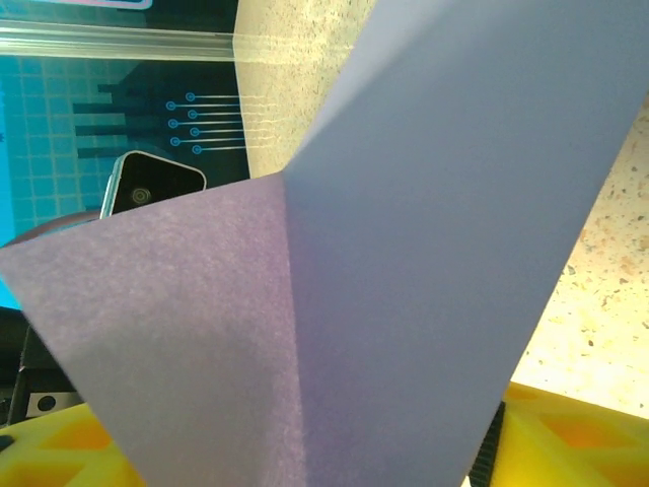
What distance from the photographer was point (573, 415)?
70 mm

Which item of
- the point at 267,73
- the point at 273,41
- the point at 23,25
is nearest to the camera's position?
the point at 273,41

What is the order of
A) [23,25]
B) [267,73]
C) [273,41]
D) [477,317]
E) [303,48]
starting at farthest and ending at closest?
[23,25] → [267,73] → [273,41] → [303,48] → [477,317]

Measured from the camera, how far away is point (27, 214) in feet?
2.253

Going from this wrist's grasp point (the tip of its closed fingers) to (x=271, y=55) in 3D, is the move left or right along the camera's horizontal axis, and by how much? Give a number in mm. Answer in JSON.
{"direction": "left", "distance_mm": 72}

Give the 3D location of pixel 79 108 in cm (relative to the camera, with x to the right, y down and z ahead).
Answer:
(-45.8, -25.9, 73.0)

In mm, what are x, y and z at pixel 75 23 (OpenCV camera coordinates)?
(-450, -402, 705)

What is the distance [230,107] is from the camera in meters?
0.820

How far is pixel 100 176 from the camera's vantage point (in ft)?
2.393

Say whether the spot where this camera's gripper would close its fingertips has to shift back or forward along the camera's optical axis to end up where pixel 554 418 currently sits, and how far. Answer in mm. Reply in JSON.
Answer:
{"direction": "back", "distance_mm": 24}

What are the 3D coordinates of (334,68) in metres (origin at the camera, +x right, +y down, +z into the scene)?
(0.007, -0.146, 0.322)

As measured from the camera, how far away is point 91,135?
28.81 inches

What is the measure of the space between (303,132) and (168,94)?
504 mm

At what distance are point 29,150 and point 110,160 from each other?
0.129 m

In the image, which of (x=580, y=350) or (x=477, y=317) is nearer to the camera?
(x=477, y=317)

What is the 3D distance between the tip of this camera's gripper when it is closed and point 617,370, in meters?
0.101

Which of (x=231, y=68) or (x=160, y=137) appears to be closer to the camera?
(x=160, y=137)

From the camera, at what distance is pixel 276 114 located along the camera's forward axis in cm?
52.1

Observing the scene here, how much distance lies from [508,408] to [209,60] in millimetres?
874

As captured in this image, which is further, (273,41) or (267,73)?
(267,73)

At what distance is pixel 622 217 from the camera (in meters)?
0.122

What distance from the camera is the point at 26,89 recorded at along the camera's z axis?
0.706m

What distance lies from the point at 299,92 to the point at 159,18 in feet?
1.646

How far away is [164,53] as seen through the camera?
0.767m

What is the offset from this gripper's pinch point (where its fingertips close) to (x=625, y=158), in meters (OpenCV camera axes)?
(0.089, -0.061, 0.026)

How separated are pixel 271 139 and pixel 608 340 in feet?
1.645

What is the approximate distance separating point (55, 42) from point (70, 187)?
25.7cm
